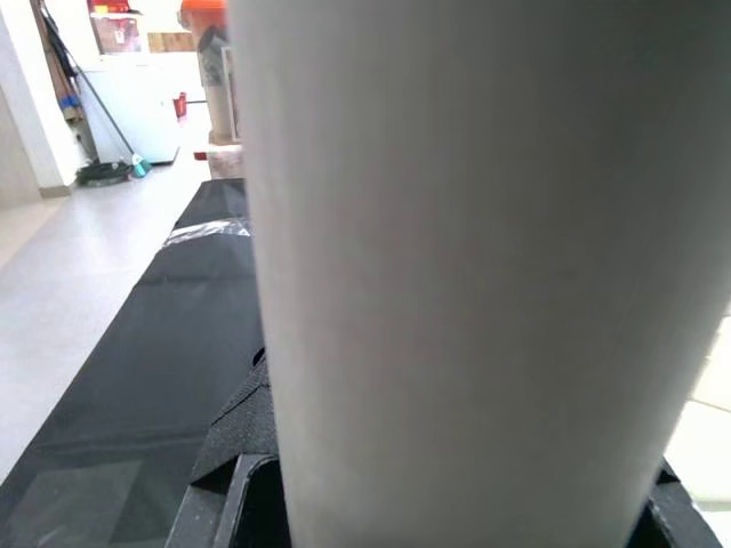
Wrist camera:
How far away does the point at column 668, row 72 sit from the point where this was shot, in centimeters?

approximately 3.4 centimeters

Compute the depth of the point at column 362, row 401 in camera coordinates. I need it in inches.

approximately 1.9 inches

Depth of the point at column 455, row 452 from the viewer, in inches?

approximately 1.9 inches

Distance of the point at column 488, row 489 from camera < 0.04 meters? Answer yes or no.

no

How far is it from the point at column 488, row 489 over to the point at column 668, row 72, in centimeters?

approximately 4.4 centimeters

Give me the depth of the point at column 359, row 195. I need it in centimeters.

approximately 4.0 centimeters

